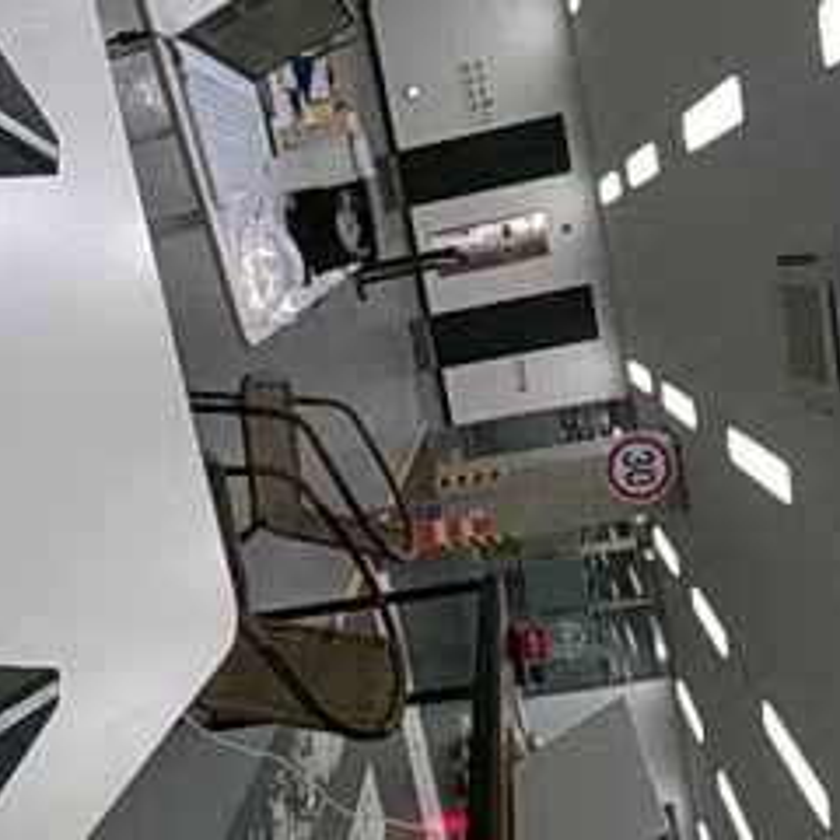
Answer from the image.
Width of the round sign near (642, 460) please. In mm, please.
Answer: roughly 455 millimetres
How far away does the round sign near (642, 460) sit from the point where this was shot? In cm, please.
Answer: I'd say 483.8 centimetres.
